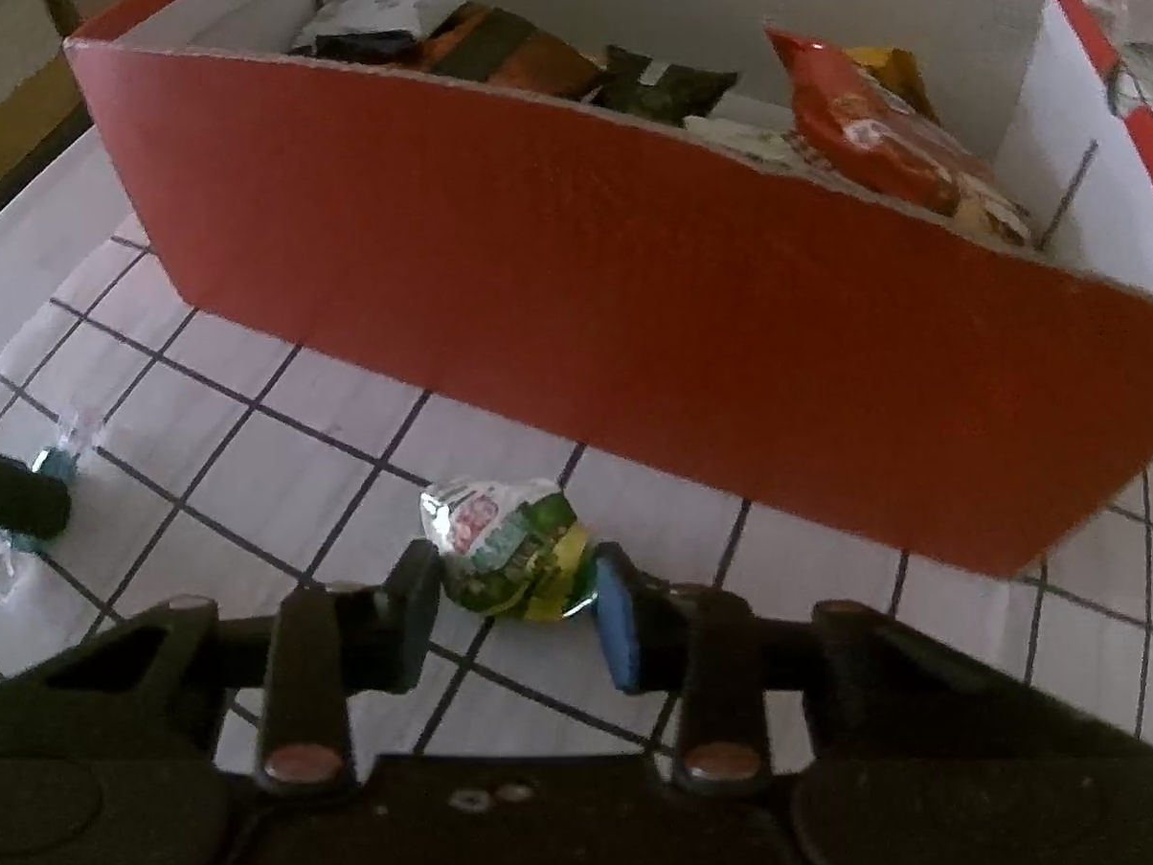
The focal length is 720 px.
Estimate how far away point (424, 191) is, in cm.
13.3
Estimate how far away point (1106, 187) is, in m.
0.14
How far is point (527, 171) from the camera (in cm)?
11.8
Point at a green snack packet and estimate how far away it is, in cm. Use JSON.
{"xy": [508, 550], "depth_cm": 14.1}
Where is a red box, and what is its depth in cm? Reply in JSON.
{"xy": [628, 315], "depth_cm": 13.8}
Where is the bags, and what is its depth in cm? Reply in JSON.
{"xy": [868, 133], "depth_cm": 15.5}
